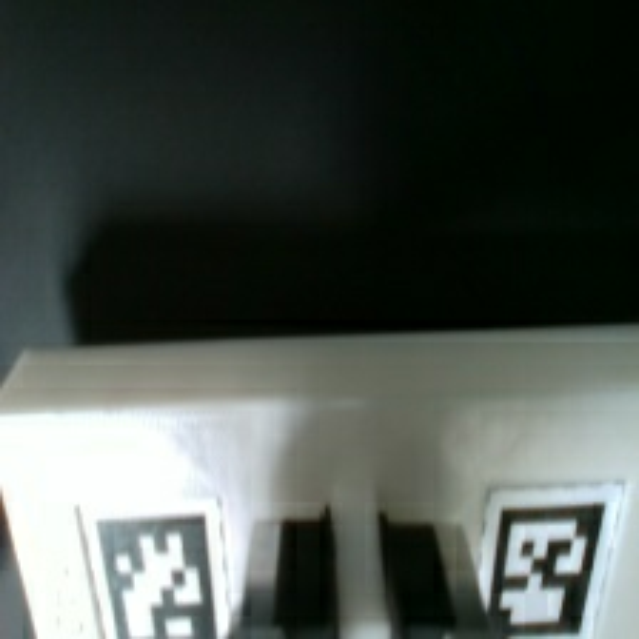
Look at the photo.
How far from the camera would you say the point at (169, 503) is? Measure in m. 0.079m.
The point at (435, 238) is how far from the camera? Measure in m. 0.101m.
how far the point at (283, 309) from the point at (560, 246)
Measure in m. 0.064m.
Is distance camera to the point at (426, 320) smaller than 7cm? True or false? False.
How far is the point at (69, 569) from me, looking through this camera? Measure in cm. 8.3cm.
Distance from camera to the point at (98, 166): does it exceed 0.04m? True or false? True.
